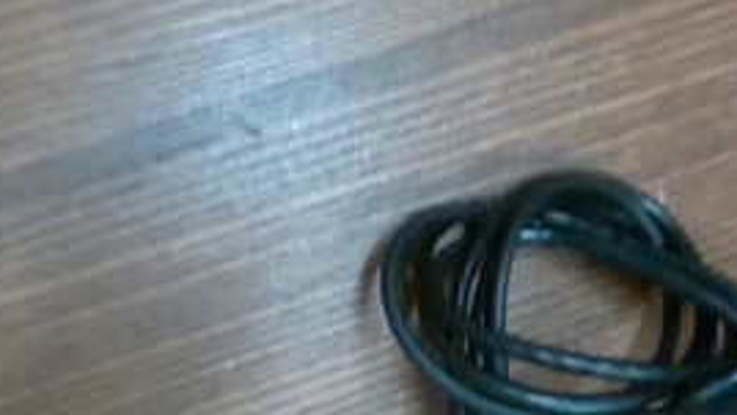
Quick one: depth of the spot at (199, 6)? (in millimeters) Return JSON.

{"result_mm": 225}

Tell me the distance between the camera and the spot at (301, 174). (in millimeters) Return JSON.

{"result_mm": 226}

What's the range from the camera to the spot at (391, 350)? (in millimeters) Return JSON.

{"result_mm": 227}

